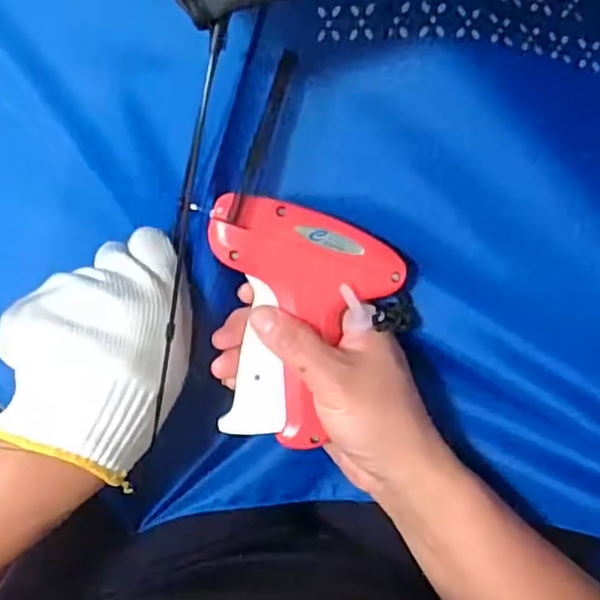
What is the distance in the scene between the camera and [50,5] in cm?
35.7

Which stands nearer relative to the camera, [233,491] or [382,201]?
[382,201]

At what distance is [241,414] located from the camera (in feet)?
1.123

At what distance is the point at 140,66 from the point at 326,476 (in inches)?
9.90

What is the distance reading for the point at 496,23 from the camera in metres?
0.323

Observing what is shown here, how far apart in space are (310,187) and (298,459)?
6.31 inches

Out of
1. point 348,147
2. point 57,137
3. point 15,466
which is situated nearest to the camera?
point 15,466

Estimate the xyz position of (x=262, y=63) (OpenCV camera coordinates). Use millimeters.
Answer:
(-19, -111, 331)

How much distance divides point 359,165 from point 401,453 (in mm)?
145

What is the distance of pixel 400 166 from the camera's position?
0.338 meters

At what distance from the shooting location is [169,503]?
0.378 m

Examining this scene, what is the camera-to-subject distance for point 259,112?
1.106ft

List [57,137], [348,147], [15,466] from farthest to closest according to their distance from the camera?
[57,137], [348,147], [15,466]

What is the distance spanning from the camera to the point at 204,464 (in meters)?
0.382

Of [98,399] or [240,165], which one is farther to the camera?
[240,165]

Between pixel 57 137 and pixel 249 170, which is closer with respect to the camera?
pixel 249 170

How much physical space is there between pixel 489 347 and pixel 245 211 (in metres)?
0.143

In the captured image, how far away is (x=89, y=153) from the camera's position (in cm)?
37.5

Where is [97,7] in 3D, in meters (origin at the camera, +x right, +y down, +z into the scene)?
(-0.106, -0.148, 0.353)

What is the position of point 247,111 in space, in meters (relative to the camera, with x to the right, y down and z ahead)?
(-0.027, -0.091, 0.337)

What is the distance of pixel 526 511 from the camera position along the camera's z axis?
0.351 metres

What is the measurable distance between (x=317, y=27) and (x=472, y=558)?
10.47 inches

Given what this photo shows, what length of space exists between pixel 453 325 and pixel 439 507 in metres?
0.094
